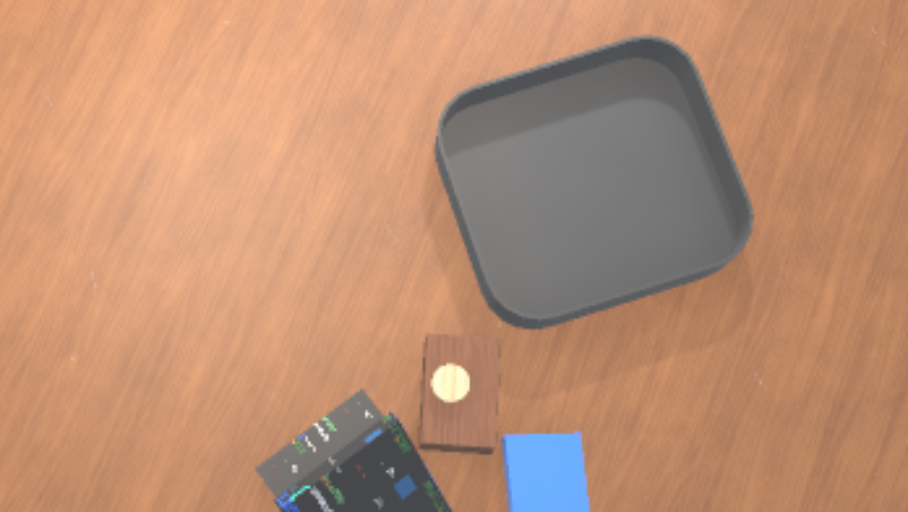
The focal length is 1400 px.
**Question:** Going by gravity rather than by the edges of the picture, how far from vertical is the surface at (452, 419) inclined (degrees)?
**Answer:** 90

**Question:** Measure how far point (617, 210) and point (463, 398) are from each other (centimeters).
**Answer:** 22.6

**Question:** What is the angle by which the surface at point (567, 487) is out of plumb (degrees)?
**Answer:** 65

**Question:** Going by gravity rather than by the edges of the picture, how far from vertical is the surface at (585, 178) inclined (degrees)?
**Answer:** 90

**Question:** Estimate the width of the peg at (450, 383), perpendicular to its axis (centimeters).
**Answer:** 3.0

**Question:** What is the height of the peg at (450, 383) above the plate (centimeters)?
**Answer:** 1.1

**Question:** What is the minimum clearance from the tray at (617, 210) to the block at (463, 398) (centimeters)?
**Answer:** 2.5

